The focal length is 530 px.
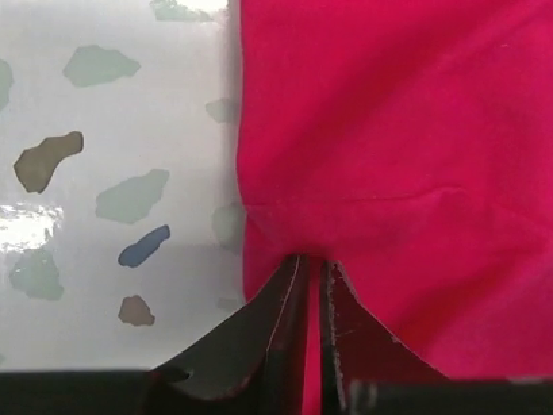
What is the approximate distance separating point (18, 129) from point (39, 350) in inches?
2.41

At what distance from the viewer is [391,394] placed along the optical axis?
33 millimetres

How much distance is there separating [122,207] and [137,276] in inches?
0.81

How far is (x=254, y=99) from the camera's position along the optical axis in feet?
0.475

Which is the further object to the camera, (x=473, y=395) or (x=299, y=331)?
(x=299, y=331)

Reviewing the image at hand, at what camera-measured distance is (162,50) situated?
5.49 inches

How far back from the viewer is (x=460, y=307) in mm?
173

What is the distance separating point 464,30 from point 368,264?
0.078 m

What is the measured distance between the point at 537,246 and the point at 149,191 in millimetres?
130

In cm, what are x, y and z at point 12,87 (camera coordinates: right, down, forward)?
(-6.3, -2.9, 13.5)

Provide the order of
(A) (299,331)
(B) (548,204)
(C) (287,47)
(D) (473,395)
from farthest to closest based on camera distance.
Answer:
(B) (548,204) → (C) (287,47) → (A) (299,331) → (D) (473,395)

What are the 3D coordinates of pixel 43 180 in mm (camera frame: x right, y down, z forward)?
(-59, -7, 142)

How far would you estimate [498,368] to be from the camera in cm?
18.4

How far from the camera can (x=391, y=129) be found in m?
0.153

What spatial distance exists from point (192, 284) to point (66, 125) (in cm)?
5.6

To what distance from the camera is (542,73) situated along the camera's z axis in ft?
0.529

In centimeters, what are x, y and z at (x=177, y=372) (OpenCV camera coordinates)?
(-1.3, 2.3, 7.6)

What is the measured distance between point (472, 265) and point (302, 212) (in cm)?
6.6

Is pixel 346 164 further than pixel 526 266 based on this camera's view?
No

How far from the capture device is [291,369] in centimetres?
7.9

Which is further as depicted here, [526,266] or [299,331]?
[526,266]

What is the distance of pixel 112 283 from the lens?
0.154 m

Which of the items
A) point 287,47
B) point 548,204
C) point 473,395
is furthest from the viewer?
point 548,204
